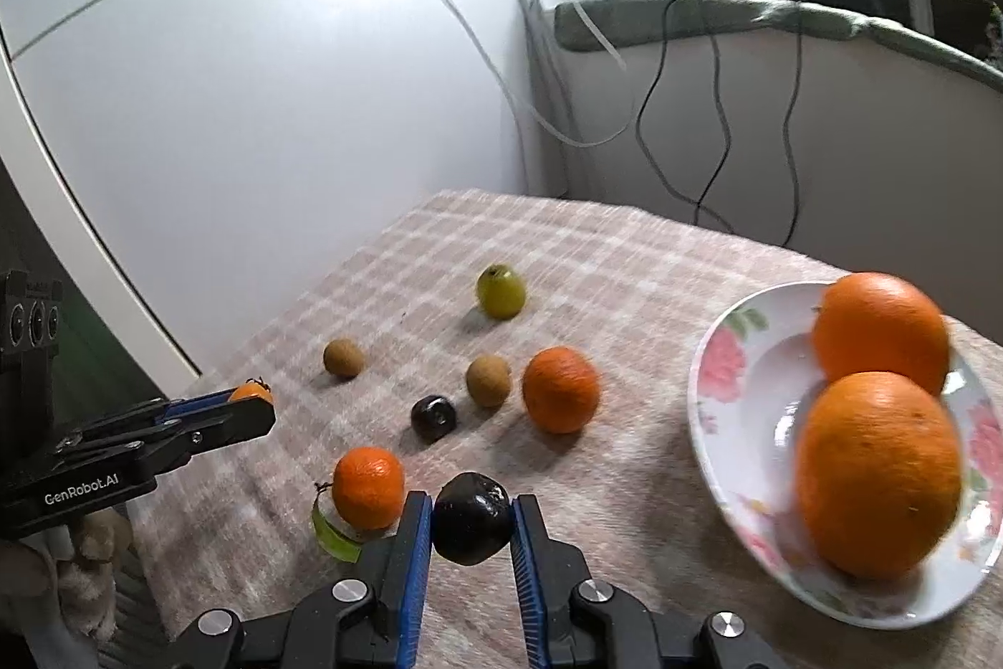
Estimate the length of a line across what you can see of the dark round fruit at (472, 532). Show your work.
True span ≈ 2.7 cm
Opposite edges: (472, 472), (472, 565)
Span in the image = 565 - 472 = 93 px
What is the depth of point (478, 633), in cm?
15.5
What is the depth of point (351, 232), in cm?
45.8
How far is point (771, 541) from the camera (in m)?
0.117
